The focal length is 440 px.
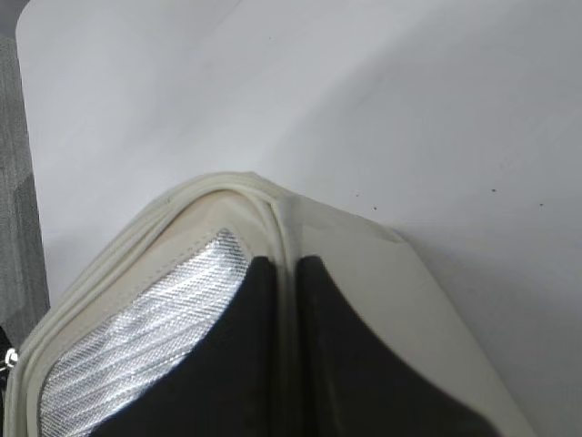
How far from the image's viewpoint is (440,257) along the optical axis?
239mm

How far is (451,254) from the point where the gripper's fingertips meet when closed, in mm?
143

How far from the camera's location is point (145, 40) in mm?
410

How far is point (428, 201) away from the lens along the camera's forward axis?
9.71 inches

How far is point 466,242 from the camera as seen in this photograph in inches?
9.17

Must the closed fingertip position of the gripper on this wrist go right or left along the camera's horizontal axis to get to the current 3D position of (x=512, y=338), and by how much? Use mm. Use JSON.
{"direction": "right", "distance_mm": 106}

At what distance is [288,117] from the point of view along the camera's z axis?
0.308 metres

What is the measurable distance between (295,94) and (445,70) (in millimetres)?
101

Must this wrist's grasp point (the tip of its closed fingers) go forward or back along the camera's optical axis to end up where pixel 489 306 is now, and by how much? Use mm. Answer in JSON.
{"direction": "forward", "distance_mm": 102}

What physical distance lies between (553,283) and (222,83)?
260mm

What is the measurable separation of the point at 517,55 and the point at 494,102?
2.5 cm

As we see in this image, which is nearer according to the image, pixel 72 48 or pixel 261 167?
pixel 261 167

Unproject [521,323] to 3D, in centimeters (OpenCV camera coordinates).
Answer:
(10.9, 5.8, 21.4)

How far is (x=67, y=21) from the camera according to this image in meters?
0.496

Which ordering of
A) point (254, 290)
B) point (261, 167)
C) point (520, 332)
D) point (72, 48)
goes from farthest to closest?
point (72, 48)
point (261, 167)
point (520, 332)
point (254, 290)

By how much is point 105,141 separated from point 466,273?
1.114 feet

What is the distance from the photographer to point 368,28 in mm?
283

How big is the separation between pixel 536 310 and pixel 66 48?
1.649 feet

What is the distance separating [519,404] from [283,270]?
0.165m

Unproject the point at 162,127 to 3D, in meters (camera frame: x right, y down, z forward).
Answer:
(-0.111, -0.063, 0.379)

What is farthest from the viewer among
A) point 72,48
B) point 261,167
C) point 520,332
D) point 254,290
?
point 72,48

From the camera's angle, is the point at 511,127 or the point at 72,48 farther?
the point at 72,48

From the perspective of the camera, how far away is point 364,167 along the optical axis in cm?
27.1

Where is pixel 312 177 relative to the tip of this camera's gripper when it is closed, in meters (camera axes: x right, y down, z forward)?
(0.014, -0.041, 0.169)

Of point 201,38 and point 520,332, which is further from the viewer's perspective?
point 201,38

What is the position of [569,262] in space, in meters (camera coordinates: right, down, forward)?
(0.127, 0.028, 0.207)

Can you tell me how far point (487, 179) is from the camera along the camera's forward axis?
231 mm
